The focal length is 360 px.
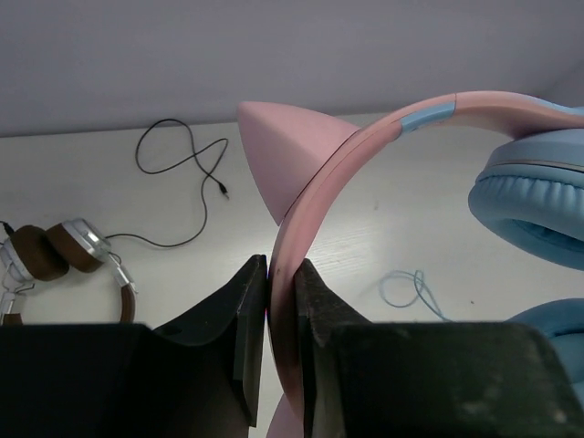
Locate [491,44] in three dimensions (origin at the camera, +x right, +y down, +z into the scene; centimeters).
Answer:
(32.6, -29.8, 58.6)

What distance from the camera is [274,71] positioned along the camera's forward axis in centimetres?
53.5

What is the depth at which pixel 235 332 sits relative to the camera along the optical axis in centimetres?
7.6

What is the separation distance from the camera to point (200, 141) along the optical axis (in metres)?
0.594

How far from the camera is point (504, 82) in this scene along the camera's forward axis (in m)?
0.708

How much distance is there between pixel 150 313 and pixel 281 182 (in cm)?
42.4

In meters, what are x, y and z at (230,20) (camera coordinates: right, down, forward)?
(-0.079, -0.249, 0.433)

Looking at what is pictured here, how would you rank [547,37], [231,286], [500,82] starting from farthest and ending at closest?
[500,82] > [547,37] > [231,286]

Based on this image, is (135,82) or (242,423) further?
(135,82)

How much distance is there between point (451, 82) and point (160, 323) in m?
0.651

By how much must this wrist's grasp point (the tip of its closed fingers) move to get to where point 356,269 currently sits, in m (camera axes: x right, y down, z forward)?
(0.106, 0.058, 0.432)

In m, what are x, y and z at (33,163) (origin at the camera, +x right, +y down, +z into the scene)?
(-0.386, -0.089, 0.522)

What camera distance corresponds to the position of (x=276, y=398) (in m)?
0.494

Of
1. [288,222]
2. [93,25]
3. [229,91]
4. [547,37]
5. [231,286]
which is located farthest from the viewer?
[547,37]

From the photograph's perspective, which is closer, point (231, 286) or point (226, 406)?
point (226, 406)

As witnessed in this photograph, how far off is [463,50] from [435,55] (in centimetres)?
5.0

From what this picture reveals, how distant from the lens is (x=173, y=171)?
0.567m

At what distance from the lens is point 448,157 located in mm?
698

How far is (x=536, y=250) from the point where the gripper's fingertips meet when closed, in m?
0.114

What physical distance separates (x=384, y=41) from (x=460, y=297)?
430 millimetres

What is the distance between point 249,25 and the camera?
17.59 inches

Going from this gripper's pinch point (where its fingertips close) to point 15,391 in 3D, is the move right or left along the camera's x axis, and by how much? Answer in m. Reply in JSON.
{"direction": "left", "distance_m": 0.018}

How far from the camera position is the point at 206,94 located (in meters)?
0.550

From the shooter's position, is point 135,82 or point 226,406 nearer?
point 226,406

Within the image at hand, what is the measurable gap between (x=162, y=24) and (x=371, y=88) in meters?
0.361

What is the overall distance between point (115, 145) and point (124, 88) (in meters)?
0.099

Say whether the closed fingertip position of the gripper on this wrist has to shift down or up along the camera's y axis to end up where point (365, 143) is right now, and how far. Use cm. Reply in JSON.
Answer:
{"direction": "up", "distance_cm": 4.6}
